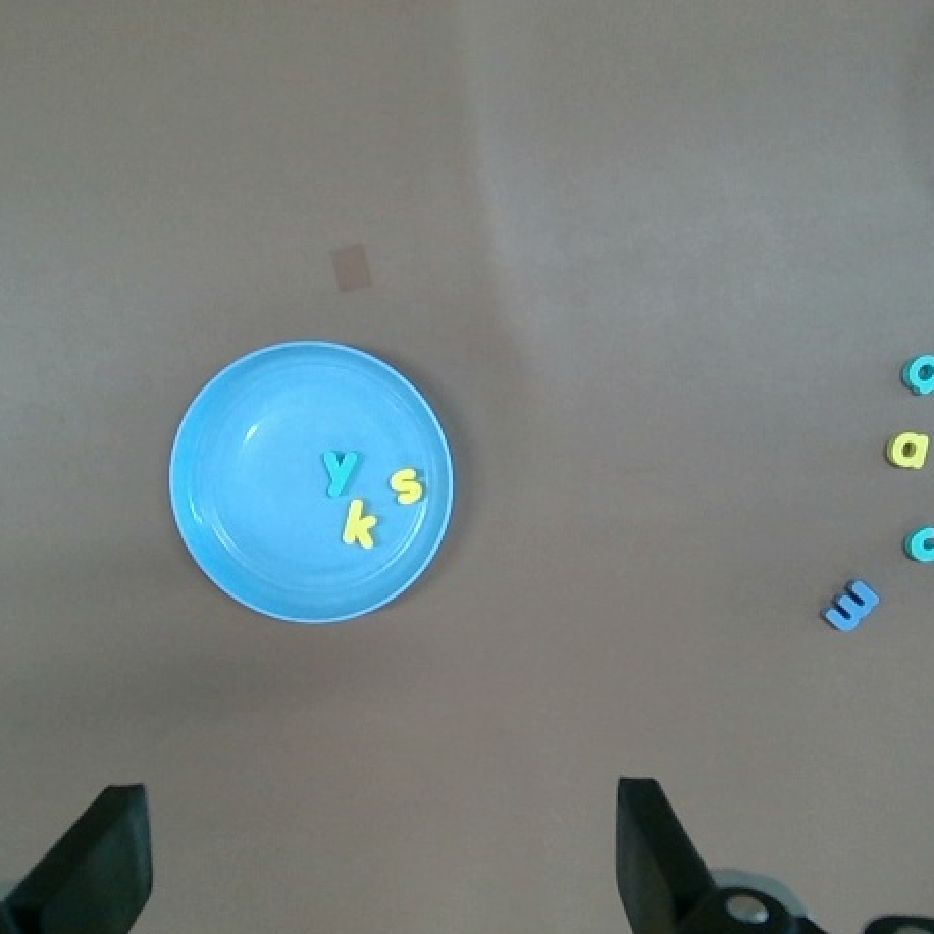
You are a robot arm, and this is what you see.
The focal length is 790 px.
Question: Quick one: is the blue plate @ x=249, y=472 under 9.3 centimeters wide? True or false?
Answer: False.

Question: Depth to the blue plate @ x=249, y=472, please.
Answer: I'd say 0.567 meters.

